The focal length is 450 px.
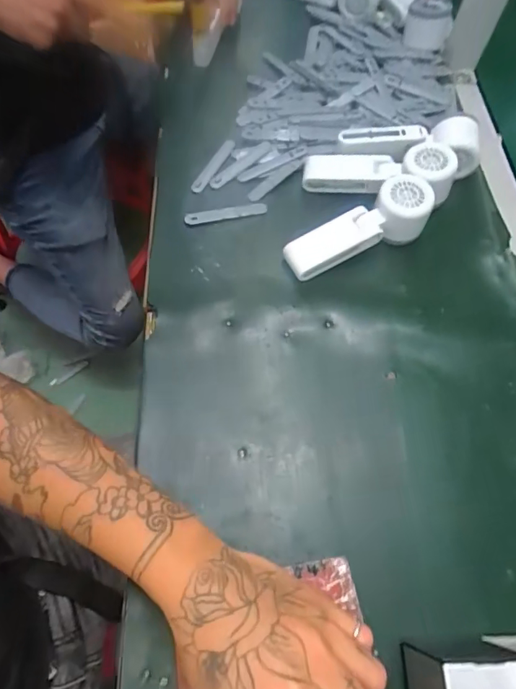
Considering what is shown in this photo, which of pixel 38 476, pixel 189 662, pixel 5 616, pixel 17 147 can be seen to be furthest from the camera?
pixel 17 147

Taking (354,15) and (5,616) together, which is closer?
(5,616)

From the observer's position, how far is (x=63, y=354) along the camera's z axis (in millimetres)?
1232

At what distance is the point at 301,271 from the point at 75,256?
0.515 metres

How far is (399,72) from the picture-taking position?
622mm

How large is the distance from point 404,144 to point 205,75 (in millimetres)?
351

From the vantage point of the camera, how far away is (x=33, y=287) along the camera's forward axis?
39.37 inches

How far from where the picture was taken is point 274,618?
26.7 centimetres

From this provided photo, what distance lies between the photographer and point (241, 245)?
0.505m

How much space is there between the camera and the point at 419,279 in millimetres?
489

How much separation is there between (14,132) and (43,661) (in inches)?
28.05

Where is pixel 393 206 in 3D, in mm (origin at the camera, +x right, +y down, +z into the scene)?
(142, -145, 473)

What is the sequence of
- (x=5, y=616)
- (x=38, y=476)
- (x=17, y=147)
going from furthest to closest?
(x=17, y=147) → (x=5, y=616) → (x=38, y=476)

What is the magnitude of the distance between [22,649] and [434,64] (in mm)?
859

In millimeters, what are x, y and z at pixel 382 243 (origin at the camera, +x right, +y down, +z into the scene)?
(139, -113, 507)

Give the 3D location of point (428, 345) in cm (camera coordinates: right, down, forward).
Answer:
(17.0, 0.1, 45.4)

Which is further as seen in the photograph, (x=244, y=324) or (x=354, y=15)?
(x=354, y=15)

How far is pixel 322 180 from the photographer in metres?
0.524

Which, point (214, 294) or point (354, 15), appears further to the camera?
point (354, 15)

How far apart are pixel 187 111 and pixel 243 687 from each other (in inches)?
33.51

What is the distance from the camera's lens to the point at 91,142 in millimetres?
767

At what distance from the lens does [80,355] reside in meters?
1.219
